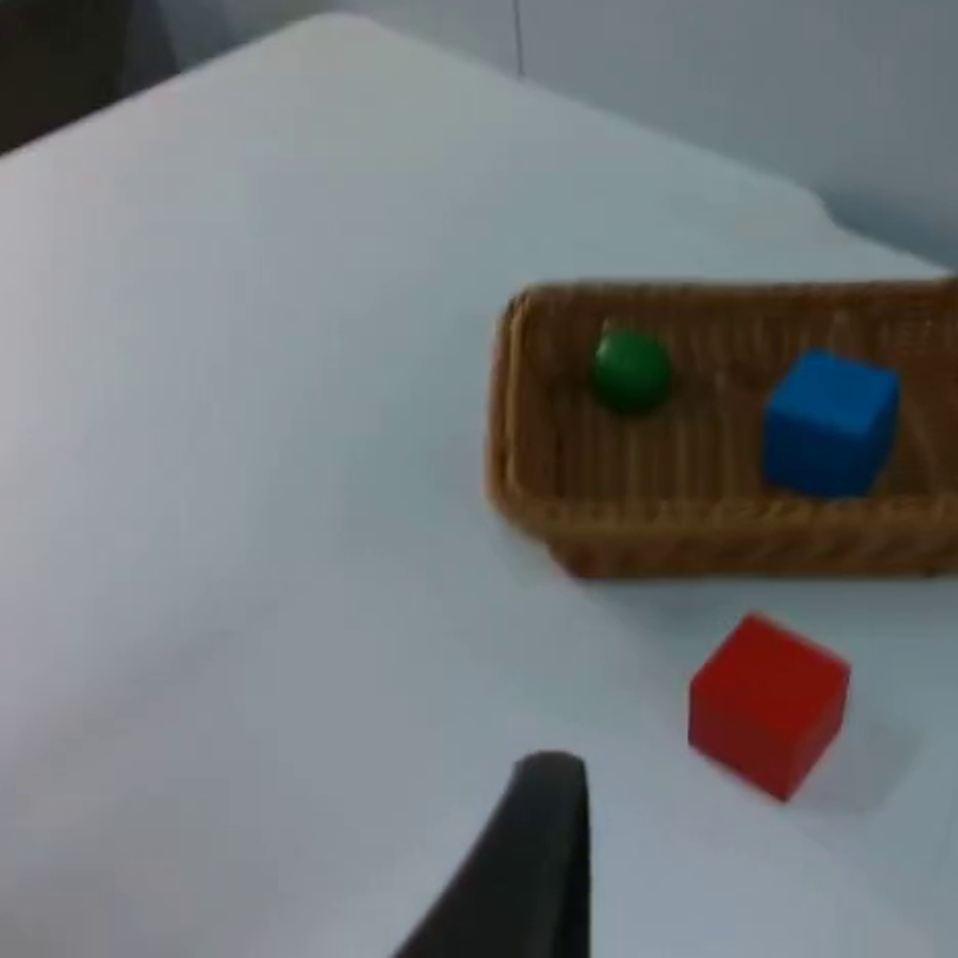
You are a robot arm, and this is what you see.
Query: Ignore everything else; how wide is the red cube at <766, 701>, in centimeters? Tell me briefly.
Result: The width of the red cube at <766, 701> is 6.3 cm.
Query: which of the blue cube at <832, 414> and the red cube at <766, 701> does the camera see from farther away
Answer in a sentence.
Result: For the blue cube at <832, 414> versus the red cube at <766, 701>, the deeper object is the blue cube.
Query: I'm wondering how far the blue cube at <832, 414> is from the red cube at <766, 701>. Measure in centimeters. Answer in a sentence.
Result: A straight line from the red cube at <766, 701> to the blue cube at <832, 414> would be 15.4 cm long.
